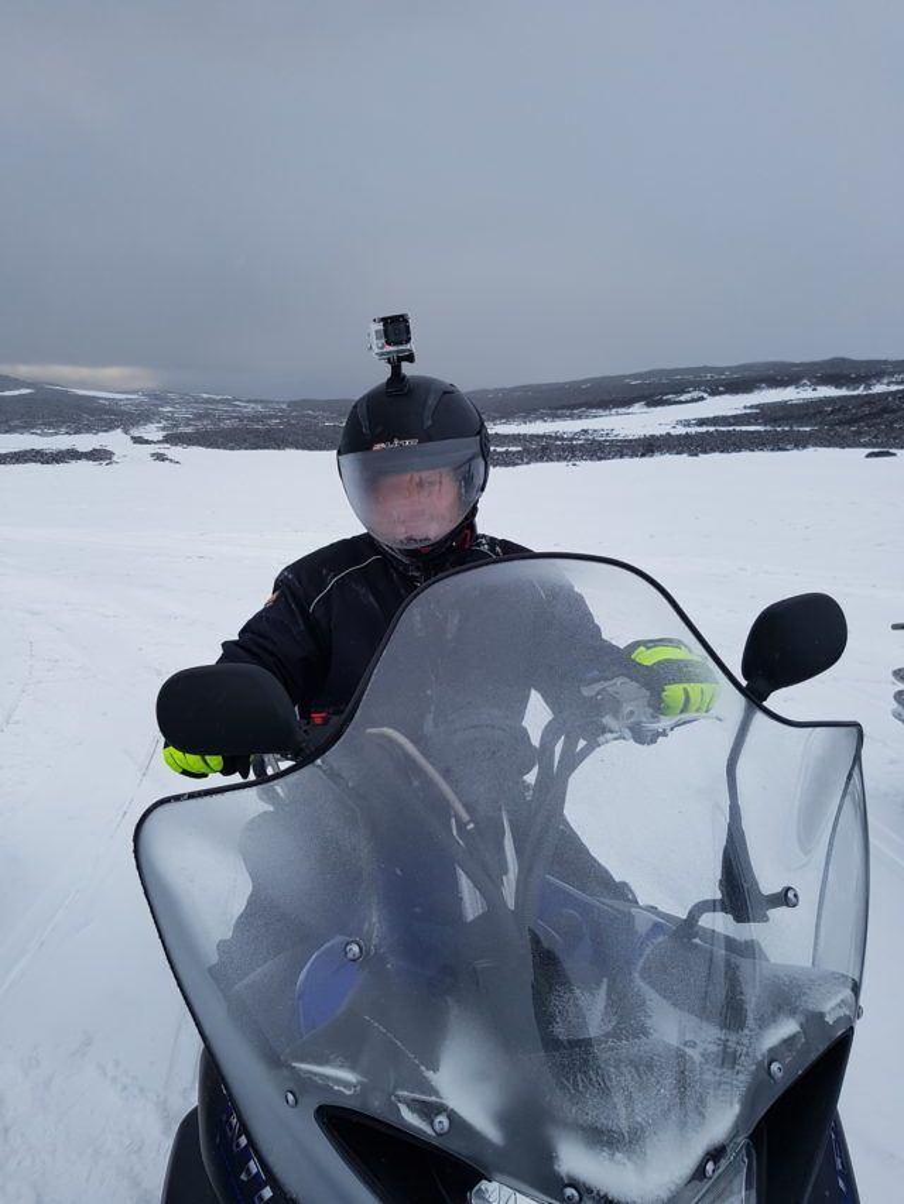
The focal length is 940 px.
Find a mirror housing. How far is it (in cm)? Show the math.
Location: (228, 712)
Endpoints: (157, 702), (300, 724)
Size in pixels = √((300 − 157)² + (724 − 702)²) = 145 px
Actual size ≈ 15.8 cm
Distance from the camera = focal length × actual size / size in pixels = 940 × 15.8 / 145 = 102.4 cm
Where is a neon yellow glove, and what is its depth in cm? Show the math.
Location: (674, 676)
Endpoints: (633, 642), (712, 707)
Size in pixels = √((712 − 633)² + (707 − 642)²) = 102 px
Actual size ≈ 12.2 cm
Distance from the camera = focal length × actual size / size in pixels = 940 × 12.2 / 102 = 112.4 cm
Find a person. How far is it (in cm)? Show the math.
Location: (408, 549)
Endpoints: (294, 562), (705, 664)
Size in pixels = √((705 − 294)² + (664 − 562)²) = 423 px
Actual size ≈ 73.9 cm
Distance from the camera = focal length × actual size / size in pixels = 940 × 73.9 / 423 = 164.2 cm
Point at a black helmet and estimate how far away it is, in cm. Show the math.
Location: (414, 465)
Endpoints: (414, 377), (414, 561)
Size in pixels = 561 − 377 = 184 px
Actual size ≈ 31.3 cm
Distance from the camera = focal length × actual size / size in pixels = 940 × 31.3 / 184 = 159.9 cm
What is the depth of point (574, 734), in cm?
106.9
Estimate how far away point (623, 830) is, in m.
1.032
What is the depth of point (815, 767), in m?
1.149
